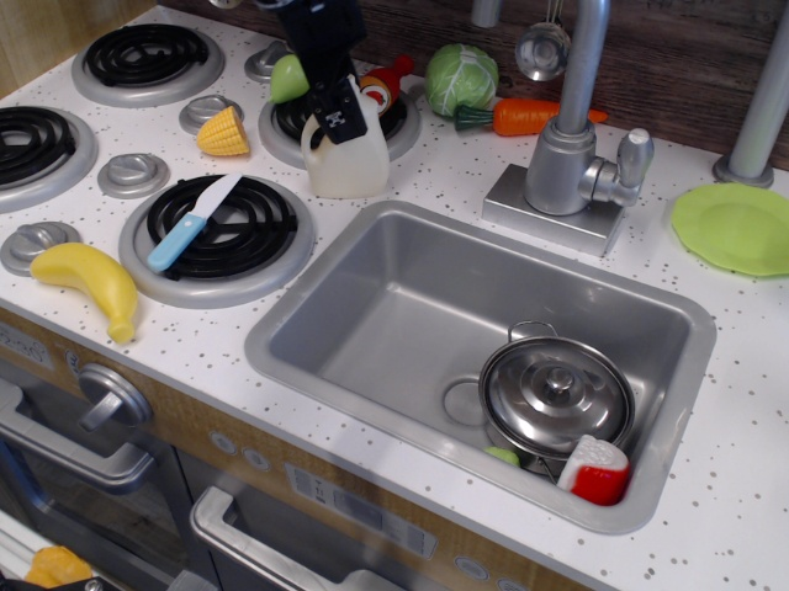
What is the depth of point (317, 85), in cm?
45.9
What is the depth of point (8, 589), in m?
0.259
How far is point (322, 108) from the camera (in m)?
0.481
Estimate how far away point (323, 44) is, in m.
0.471
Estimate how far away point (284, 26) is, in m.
0.455
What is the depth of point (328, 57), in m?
0.468
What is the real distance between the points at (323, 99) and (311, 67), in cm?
2.3
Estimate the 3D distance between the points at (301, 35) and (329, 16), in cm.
2.1
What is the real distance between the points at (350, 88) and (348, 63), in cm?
6.9
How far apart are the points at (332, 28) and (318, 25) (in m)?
0.009
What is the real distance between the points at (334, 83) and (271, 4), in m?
0.062
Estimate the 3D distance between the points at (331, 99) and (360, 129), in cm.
5.2
